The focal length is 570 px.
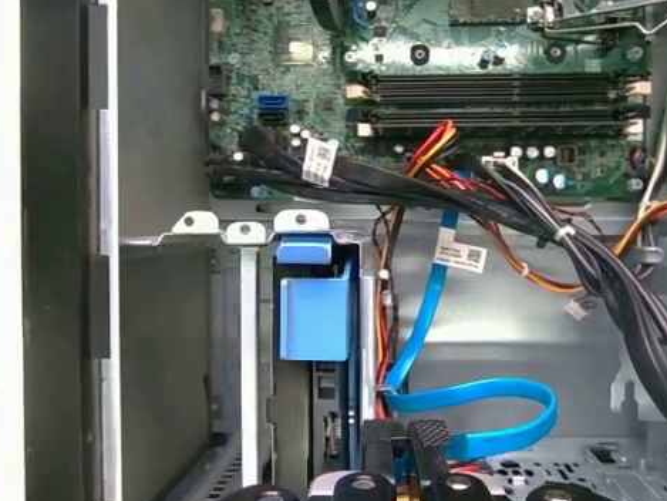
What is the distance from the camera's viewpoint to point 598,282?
0.24 metres

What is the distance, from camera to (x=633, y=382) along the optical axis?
0.26 metres

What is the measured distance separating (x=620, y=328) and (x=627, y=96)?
134 millimetres

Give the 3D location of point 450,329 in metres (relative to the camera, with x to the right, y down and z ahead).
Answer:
(0.069, 0.046, 0.331)

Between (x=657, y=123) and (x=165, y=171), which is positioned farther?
(x=657, y=123)

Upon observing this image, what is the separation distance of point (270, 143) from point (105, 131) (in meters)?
0.10

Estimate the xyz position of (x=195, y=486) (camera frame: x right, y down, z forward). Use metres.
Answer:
(-0.063, 0.108, 0.266)

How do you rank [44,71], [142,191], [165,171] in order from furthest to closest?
[165,171] > [142,191] > [44,71]

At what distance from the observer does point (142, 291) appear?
0.24 meters

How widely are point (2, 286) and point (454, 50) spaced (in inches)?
12.23

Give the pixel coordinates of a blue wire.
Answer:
[485,387]

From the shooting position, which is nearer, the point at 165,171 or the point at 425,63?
the point at 165,171

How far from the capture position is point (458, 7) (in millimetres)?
304

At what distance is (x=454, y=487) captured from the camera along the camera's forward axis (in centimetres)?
11.5

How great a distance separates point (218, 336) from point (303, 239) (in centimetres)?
18.1

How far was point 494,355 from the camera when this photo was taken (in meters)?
0.33

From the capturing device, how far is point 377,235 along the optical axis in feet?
0.92

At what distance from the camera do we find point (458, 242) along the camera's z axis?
28.1 centimetres
